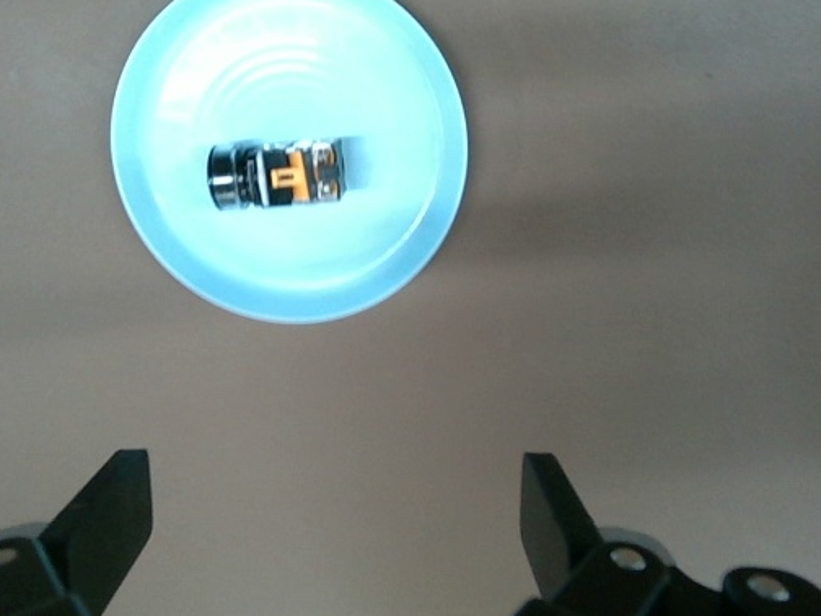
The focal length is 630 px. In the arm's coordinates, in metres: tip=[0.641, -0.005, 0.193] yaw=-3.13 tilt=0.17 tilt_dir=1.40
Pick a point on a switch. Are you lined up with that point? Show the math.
Switch: at (274, 175)
Going straight down, the gripper lands at: (366, 269)
Gap right in the picture ~ -0.043 m
Gap up in the picture ~ 0.059 m
Picture right, in the arm's axes = (cos(yaw), sin(yaw)) = (cos(-3.13), sin(-3.13)) = (-1.000, -0.012)
Picture up, in the arm's axes = (-sin(yaw), cos(yaw)) = (0.012, -1.000)
Move = gap right * picture right + gap up * picture up = -0.043 * (-1.000, -0.012) + 0.059 * (0.012, -1.000) = (0.044, -0.058) m
Goal = tip + move = (0.641, -0.005) + (0.044, -0.058) = (0.685, -0.063) m
Length of the move = sqrt(0.044**2 + (-0.058)**2) = 0.073 m
Lined up (within 0.02 m)? 0.073 >= 0.02, so no
